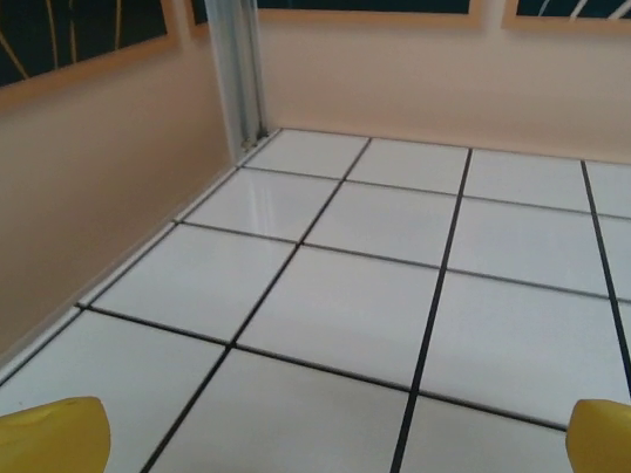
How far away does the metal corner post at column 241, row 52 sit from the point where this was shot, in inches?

Estimated at 19.7 inches.

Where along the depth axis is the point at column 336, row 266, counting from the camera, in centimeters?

I'd say 30.4 centimeters.

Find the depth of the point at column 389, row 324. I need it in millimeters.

257 millimeters or so.

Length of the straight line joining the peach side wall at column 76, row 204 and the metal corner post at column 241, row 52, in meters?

Roughly 0.255 meters.

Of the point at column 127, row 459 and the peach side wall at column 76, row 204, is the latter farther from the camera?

yes

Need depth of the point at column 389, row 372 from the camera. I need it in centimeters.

Maybe 22.9 centimeters.

